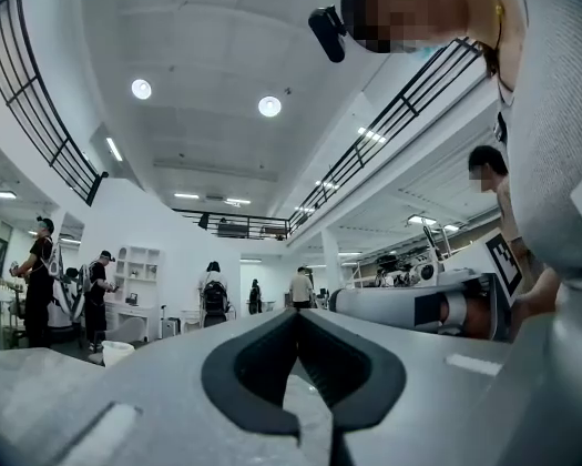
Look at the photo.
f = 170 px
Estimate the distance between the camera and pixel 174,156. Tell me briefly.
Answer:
About 5.51 metres.
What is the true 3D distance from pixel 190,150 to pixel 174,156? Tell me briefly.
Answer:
Best guess: 0.83 metres.
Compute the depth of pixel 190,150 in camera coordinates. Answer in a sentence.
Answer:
The camera is 5.37 metres from pixel 190,150.
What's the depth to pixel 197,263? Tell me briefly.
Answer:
About 3.29 metres from the camera.
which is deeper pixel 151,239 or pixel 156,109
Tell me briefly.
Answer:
Looks like pixel 156,109.
